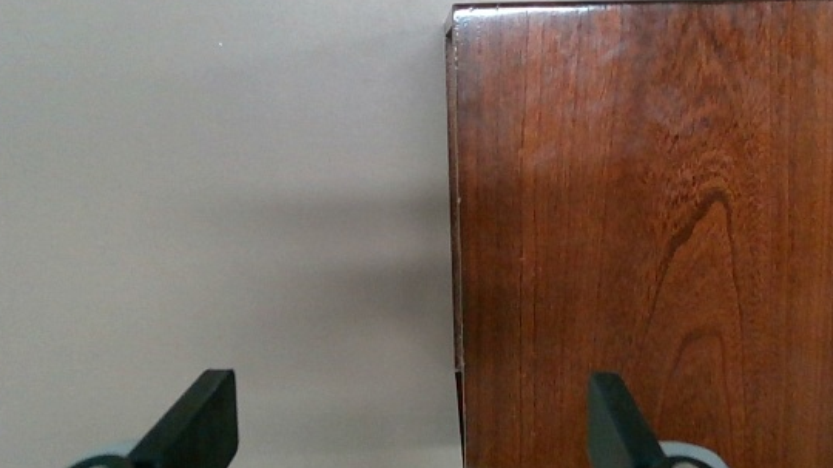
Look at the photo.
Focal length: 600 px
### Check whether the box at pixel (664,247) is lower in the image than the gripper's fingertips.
no

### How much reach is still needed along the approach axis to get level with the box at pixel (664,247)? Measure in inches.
7.8 inches

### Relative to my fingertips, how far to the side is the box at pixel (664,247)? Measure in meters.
0.139 meters right

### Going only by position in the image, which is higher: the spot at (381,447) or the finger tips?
the finger tips

